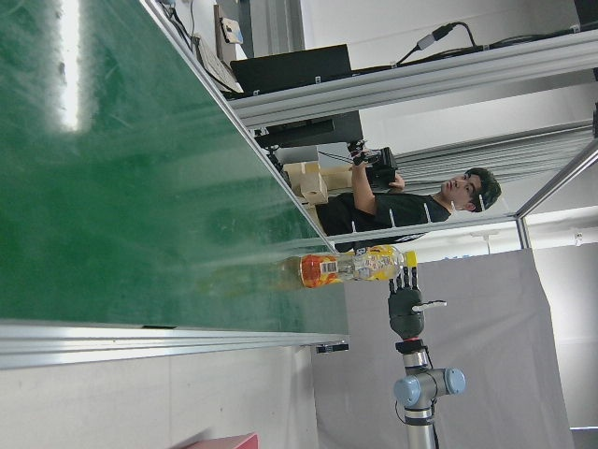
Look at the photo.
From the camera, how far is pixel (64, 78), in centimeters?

23.2 cm

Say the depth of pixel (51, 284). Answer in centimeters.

20.6 cm

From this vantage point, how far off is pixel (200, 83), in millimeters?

434 mm

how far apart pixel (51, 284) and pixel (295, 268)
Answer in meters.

0.594 m

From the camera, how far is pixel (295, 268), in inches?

31.0 in

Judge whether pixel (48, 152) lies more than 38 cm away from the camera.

no

